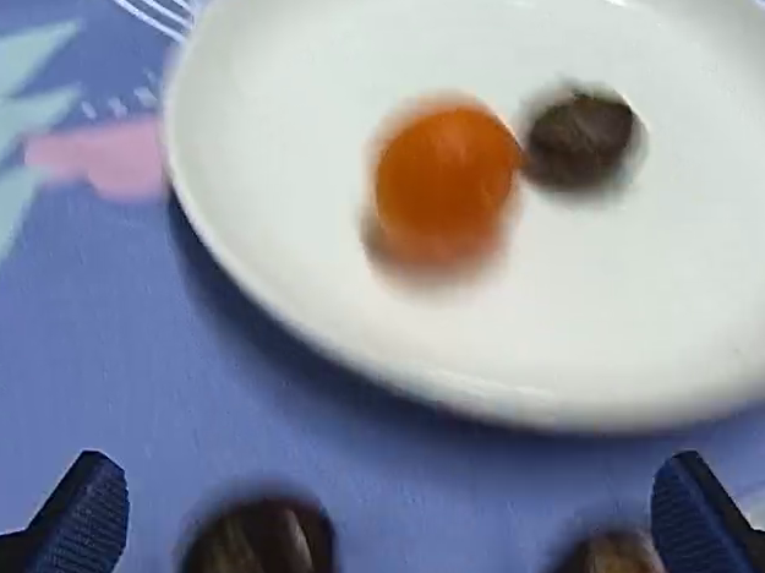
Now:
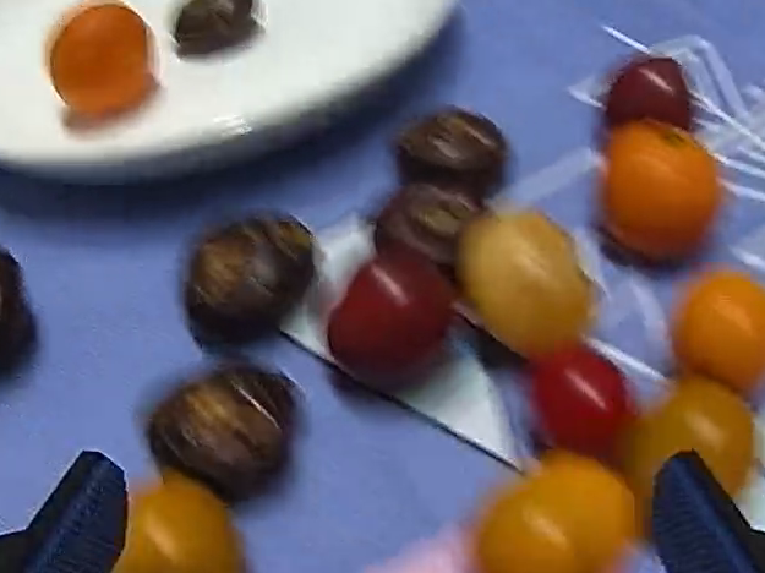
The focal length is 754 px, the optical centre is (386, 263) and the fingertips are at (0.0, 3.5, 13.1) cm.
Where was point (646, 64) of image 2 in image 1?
out of view
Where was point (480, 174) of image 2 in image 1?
out of view
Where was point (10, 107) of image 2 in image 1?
[278, 194]
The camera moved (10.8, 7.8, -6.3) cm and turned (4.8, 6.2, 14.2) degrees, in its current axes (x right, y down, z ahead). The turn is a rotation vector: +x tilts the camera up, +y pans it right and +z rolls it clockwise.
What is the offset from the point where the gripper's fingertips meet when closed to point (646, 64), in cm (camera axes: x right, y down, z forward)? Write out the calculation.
Same point in image 1: out of view, so can't triangulate
Estimated depth ≈ 25.5 cm
Right of the camera ≈ 9.4 cm
Down from the camera ≈ -7.2 cm
Offset = (right, down, depth) − fingertips = (9.4, -7.2, 25.5) − (0.0, 3.5, 13.1) = (9.4, -10.7, 12.4) cm
Would closing now pinch that exact spot? no
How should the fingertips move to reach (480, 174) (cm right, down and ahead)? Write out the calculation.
Same point in image 1: out of view, so can't triangulate
Estimated depth ≈ 25.2 cm
Right of the camera = (x − centre x) × depth ÷ focal length = (480 − 386) × 25.2 ÷ 754 = 3.1 cm
Down from the camera = (y − centre y) × depth ÷ focal length = (174 − 263) × 25.2 ÷ 754 = -3.0 cm
Offset = (right, down, depth) − fingertips = (3.1, -3.0, 25.2) − (0.0, 3.5, 13.1) = (3.1, -6.5, 12.1) cm
Would closing now pinch that exact spot? no
